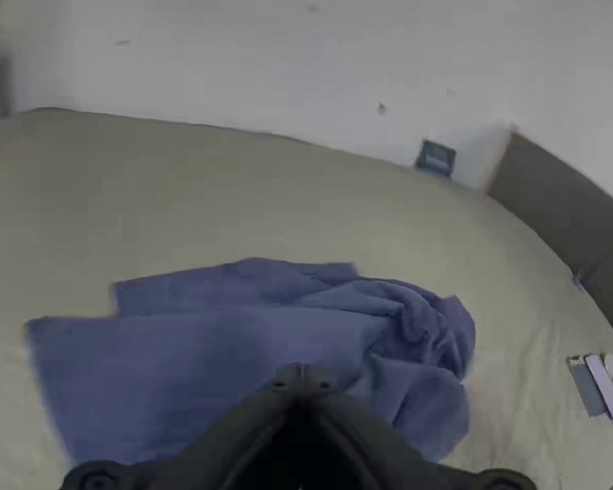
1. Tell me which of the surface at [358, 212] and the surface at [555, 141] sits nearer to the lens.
The surface at [358, 212].
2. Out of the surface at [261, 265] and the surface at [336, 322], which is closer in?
The surface at [336, 322].
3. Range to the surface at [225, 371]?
~10.0 inches.
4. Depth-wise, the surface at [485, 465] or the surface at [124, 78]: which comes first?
The surface at [485, 465].
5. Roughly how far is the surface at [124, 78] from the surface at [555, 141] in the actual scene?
~78.8 inches.
